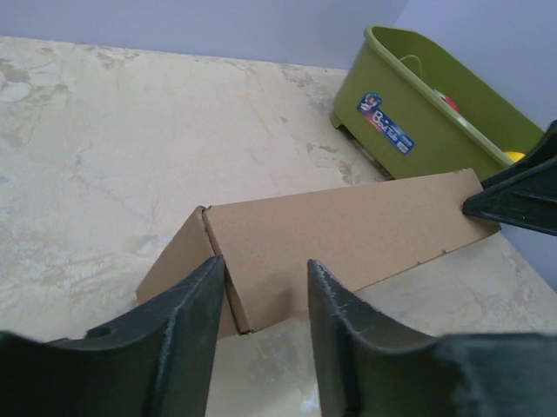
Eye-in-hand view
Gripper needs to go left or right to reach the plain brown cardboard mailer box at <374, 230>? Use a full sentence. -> In this image, the plain brown cardboard mailer box at <374, 230> sits on the gripper's right.
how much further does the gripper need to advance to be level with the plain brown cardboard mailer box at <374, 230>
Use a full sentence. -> The approach-axis offset between the TCP and the plain brown cardboard mailer box at <374, 230> is 4.9 centimetres.
